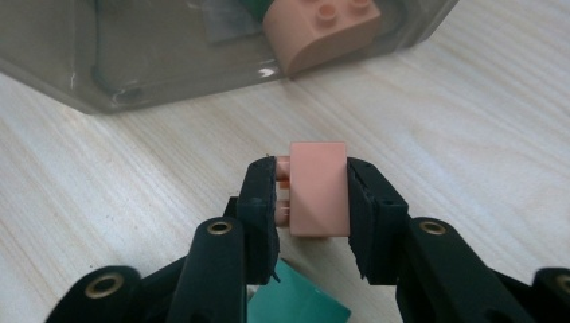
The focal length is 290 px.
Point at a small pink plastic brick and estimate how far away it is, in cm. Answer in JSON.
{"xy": [315, 210], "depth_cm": 9.2}
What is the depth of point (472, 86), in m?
0.147
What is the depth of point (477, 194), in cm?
13.1
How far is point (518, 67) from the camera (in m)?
0.150
